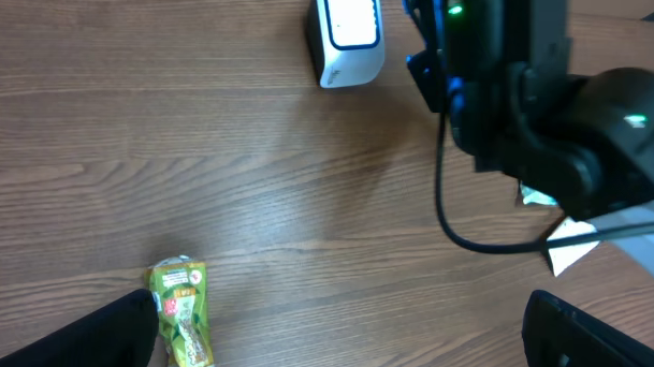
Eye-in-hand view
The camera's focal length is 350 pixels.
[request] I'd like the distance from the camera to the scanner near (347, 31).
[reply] The camera is 450 millimetres from the scanner near (347, 31).
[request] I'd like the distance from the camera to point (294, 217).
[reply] The camera is 453 millimetres from point (294, 217).
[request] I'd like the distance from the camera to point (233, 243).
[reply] The camera is 425 millimetres from point (233, 243).
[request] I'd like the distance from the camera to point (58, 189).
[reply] The camera is 387 millimetres from point (58, 189).
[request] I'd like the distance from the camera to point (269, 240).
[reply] The camera is 438 millimetres from point (269, 240).
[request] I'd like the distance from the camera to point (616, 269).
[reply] The camera is 589 millimetres from point (616, 269).
